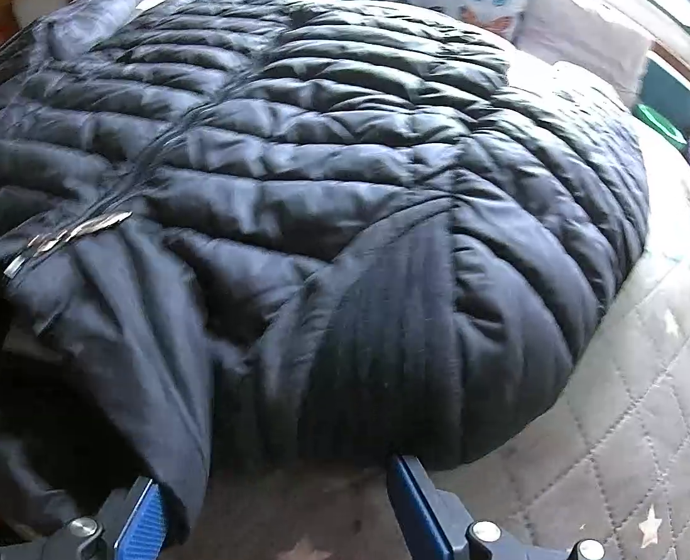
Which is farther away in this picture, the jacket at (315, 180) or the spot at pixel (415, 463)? The jacket at (315, 180).
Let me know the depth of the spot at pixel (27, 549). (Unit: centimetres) About 4.4 centimetres.
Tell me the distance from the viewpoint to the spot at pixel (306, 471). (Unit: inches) About 5.0 inches.
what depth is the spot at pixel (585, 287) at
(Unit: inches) About 4.6 inches.
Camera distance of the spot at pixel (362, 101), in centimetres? About 18.9 centimetres.
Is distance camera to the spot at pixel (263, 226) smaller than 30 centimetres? Yes.
